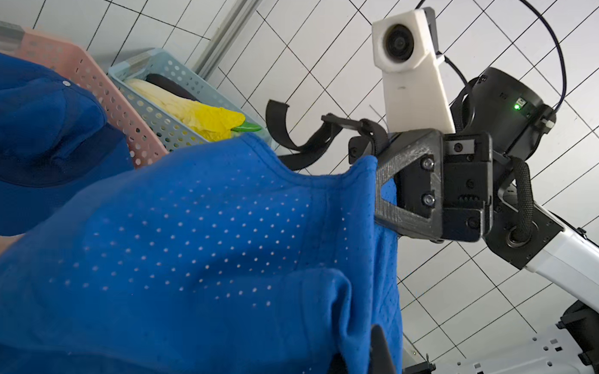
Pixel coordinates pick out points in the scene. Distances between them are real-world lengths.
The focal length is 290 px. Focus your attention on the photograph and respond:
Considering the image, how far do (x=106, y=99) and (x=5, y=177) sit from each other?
153mm

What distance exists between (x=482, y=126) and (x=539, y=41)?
0.450 m

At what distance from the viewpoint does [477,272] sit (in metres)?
0.597

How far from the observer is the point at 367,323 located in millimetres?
75

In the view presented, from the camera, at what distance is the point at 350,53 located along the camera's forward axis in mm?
624

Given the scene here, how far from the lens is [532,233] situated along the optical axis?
0.773 ft

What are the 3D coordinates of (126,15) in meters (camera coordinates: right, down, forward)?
(-0.299, -0.286, 0.566)

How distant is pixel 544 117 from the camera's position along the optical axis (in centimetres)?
19.6

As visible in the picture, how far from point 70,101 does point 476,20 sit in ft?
2.157

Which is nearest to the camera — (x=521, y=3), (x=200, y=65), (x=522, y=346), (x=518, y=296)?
(x=522, y=346)

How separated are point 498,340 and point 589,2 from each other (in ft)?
2.195

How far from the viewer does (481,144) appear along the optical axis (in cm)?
16.0

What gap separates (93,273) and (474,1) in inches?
26.56

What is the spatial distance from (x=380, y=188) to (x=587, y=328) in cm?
41.2

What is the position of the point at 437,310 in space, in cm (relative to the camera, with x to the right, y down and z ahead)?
(33.1, 27.5, 65.1)

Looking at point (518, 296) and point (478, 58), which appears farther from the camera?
point (518, 296)

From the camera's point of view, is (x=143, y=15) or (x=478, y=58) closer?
(x=478, y=58)

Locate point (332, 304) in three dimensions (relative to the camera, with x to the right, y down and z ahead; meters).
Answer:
(0.009, 0.029, 0.076)

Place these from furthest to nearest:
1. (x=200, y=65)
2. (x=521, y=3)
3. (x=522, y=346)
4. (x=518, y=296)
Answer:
(x=200, y=65), (x=518, y=296), (x=521, y=3), (x=522, y=346)

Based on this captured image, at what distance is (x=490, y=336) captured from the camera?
0.612m

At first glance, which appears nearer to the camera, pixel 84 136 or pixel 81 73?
pixel 84 136

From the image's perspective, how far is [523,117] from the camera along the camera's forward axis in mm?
197

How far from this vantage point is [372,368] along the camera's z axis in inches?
2.80
